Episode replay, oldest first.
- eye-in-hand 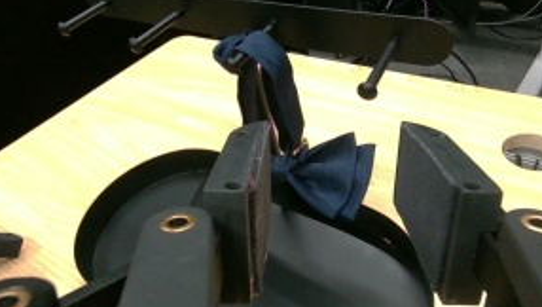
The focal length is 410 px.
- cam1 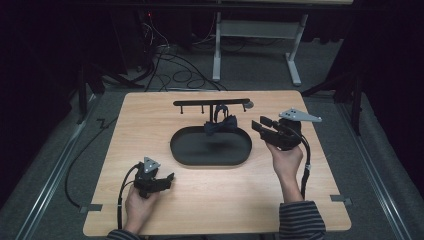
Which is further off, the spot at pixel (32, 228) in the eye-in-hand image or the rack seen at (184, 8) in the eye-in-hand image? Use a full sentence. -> Depth comparison of the spot at pixel (32, 228) in the eye-in-hand image and the rack seen at (184, 8) in the eye-in-hand image: the farther is the spot at pixel (32, 228) in the eye-in-hand image.
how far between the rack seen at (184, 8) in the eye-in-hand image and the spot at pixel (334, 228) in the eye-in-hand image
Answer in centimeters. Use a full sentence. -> Measured in 3D, the distance from the rack seen at (184, 8) in the eye-in-hand image to the spot at pixel (334, 228) in the eye-in-hand image is 20 cm.
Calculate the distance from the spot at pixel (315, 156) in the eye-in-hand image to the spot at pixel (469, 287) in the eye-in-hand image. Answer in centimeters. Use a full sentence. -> In the real scene, the spot at pixel (315, 156) in the eye-in-hand image and the spot at pixel (469, 287) in the eye-in-hand image are separated by 18 cm, point to point.
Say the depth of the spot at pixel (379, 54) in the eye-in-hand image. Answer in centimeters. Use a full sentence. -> The depth at the spot at pixel (379, 54) in the eye-in-hand image is 20 cm.
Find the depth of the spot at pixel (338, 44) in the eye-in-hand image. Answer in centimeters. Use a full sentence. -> The z-distance from the camera to the spot at pixel (338, 44) in the eye-in-hand image is 20 cm.
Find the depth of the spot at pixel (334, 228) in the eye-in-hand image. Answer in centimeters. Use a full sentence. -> The z-distance from the camera to the spot at pixel (334, 228) in the eye-in-hand image is 33 cm.
